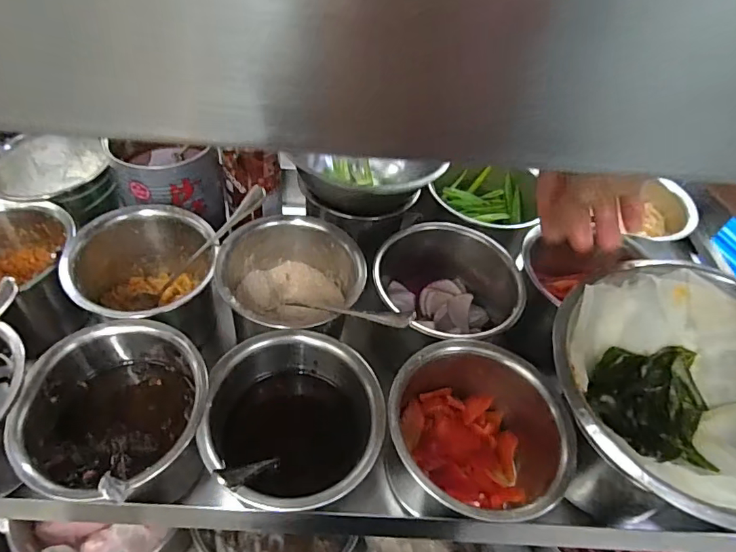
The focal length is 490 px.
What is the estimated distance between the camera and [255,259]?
436mm

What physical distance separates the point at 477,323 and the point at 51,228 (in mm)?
399

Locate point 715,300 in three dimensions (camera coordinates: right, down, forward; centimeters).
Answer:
(23.5, 1.7, 35.3)

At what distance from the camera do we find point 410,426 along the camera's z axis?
378mm

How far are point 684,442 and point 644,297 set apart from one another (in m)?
0.10

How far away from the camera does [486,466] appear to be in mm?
381

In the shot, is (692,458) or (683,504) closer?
(683,504)

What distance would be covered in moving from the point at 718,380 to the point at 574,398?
5.63 inches

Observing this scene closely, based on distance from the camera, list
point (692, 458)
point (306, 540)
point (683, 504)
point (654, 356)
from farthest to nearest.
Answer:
1. point (306, 540)
2. point (654, 356)
3. point (692, 458)
4. point (683, 504)

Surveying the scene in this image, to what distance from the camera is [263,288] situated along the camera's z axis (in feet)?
1.42

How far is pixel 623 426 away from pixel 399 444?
0.16 m

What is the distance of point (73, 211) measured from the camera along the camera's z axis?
440mm

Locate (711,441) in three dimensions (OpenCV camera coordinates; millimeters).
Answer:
(224, 109, 341)

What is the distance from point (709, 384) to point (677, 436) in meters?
0.06

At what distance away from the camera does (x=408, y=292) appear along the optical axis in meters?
0.47

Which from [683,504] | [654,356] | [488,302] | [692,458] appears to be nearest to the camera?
[683,504]

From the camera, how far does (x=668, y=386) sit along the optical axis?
354 mm

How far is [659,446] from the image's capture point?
33.7 centimetres

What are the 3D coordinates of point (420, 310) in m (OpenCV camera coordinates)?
(0.047, 0.031, 0.455)

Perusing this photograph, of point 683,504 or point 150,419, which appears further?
point 150,419

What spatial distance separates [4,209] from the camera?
14.91 inches

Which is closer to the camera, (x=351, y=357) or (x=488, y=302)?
(x=351, y=357)

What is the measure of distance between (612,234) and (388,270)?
0.19 meters
